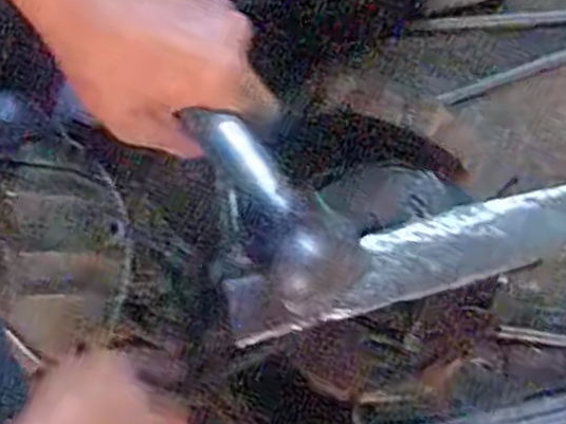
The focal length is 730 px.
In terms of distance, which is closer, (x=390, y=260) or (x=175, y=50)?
(x=175, y=50)

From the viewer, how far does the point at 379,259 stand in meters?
0.447

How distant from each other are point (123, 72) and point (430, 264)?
0.219 meters

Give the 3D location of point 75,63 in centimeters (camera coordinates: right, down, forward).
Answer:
(-10.1, -7.2, 35.1)

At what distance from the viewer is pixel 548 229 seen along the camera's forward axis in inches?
18.18

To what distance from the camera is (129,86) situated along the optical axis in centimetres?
35.3

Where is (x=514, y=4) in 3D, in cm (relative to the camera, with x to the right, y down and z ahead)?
(26.5, -23.8, 83.9)

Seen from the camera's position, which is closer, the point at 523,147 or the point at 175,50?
the point at 175,50

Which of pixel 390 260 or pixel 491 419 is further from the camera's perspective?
pixel 491 419

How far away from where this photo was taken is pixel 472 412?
0.776 metres

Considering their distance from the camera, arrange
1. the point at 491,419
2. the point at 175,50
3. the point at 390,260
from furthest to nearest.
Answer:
the point at 491,419, the point at 390,260, the point at 175,50

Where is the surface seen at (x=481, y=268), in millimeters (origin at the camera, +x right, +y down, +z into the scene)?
(123, 34, 459)

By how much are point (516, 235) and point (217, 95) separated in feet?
0.718

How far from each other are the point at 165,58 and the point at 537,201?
0.837ft

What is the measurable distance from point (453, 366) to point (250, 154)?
50.7 centimetres

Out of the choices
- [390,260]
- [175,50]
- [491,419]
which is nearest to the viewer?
[175,50]

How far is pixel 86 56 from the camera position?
0.349 m

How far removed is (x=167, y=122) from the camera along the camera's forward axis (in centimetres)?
36.3

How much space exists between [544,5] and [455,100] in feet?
0.498

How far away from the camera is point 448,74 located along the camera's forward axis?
0.829 metres

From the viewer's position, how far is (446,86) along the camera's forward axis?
0.831 metres

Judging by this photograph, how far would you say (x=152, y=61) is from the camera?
35.0 centimetres
